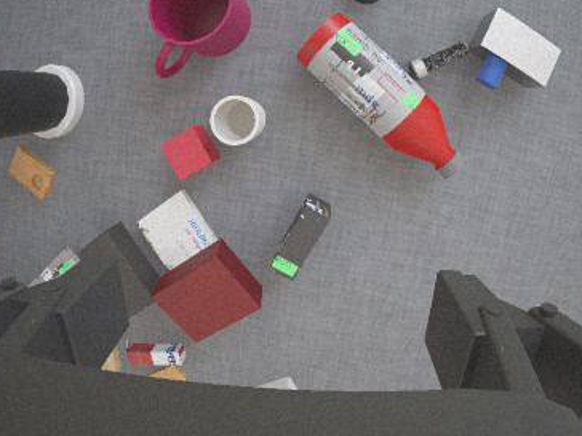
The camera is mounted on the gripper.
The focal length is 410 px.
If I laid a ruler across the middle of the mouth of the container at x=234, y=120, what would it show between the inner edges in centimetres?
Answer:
4.1 centimeters
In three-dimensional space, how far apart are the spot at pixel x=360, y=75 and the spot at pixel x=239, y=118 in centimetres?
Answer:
14.1 centimeters
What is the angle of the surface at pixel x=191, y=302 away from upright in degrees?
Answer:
78°
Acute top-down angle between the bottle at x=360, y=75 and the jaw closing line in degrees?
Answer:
41°
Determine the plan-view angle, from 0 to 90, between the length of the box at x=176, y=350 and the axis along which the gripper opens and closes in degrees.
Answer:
8°
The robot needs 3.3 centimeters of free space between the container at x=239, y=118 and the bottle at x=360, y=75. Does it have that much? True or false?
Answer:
true
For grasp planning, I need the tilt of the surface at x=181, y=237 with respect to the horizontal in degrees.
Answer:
0°
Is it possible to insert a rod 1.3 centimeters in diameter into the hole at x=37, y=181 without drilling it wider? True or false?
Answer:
true
